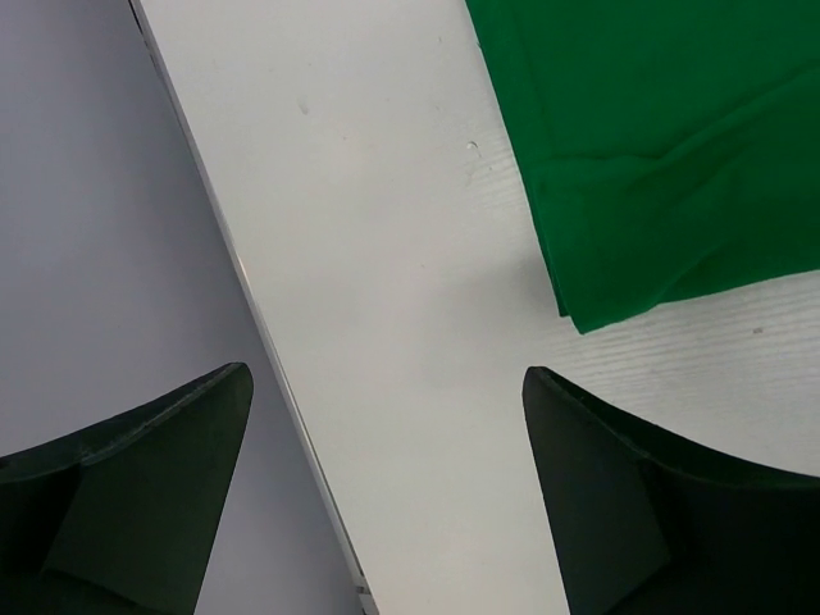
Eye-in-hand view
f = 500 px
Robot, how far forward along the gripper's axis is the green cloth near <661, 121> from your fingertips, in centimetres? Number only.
11.6

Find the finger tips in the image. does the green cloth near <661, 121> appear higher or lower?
higher

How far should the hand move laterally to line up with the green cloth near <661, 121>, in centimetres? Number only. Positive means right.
11.4

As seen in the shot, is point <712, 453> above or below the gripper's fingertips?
below

